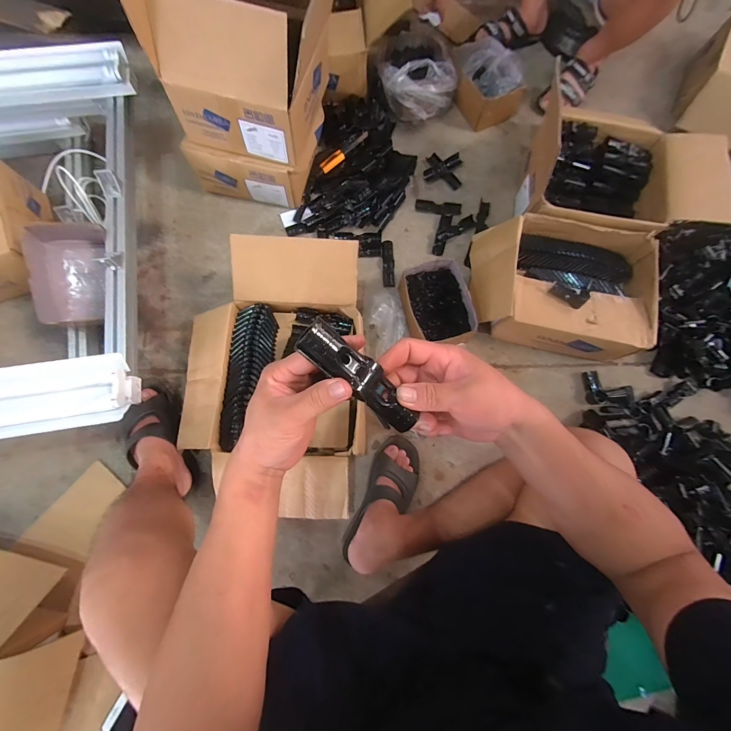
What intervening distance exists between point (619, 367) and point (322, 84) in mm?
1048

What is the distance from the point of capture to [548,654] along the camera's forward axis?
394mm

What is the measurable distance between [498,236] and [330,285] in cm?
44.4

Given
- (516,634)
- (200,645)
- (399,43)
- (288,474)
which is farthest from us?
(399,43)

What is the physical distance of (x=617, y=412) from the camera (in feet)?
2.604

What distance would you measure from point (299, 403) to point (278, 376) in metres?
0.041

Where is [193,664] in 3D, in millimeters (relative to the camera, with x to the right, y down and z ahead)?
(-129, 224, 245)

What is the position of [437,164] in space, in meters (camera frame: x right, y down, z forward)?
(0.211, -0.590, 0.963)

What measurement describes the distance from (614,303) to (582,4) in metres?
1.058

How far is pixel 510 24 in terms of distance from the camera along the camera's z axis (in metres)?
1.071

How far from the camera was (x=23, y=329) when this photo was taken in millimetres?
787

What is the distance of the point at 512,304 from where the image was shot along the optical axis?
72.6 centimetres

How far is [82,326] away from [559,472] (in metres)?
0.979

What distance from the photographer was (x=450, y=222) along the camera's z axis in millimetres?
901

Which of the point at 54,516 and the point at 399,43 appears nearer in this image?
the point at 54,516

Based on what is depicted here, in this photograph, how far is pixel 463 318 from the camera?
0.796m

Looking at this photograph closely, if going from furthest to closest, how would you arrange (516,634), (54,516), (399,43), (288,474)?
(399,43) > (54,516) > (288,474) > (516,634)

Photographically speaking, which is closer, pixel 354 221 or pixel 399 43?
pixel 354 221

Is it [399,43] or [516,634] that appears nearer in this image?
[516,634]

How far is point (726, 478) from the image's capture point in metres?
0.715

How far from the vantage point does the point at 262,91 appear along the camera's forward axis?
2.171 ft

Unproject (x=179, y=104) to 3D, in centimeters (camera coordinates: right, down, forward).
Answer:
(-40.5, -56.6, 71.2)

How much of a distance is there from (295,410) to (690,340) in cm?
98.4
